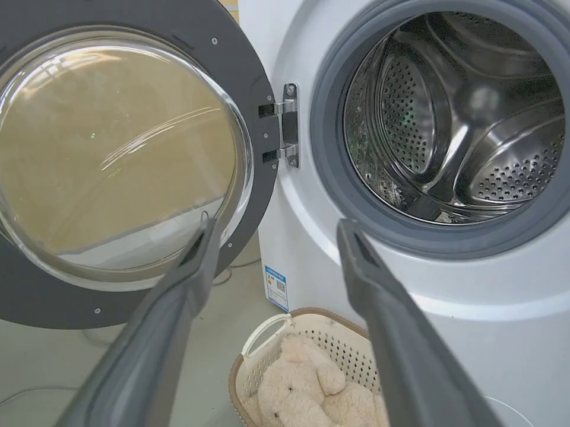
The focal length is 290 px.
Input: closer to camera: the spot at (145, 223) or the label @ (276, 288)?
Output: The spot at (145, 223)
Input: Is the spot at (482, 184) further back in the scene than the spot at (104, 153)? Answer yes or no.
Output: Yes
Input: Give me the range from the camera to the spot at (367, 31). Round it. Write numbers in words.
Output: Thirty-six centimetres
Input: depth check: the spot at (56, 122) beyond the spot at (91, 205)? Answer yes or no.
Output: No
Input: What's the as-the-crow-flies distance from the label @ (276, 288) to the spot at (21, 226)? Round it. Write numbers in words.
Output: Fifty-one centimetres
